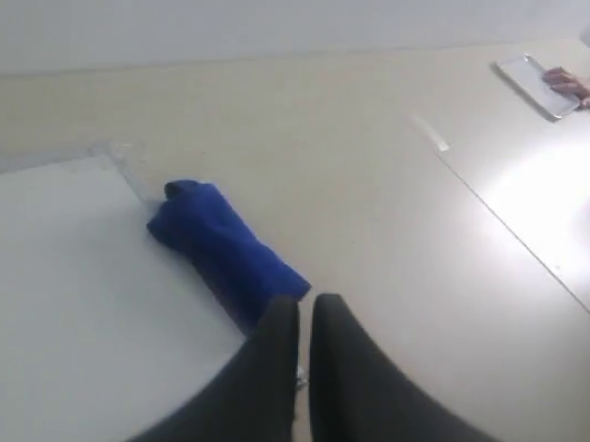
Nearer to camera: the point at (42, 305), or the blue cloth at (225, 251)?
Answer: point at (42, 305)
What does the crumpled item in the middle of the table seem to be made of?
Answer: It seems to be made of soft fabric.
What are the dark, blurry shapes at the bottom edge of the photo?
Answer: The gripper's fingers.
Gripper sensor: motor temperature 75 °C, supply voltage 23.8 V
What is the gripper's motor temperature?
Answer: The gripper's motor temperature is 75 °C.
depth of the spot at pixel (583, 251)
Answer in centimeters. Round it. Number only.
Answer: 86
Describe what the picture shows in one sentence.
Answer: A crumpled blue cloth lies on a pale, shiny tabletop partly covered by a white sheet or panel, with dark gripper fingers reaching in from the bottom edge.
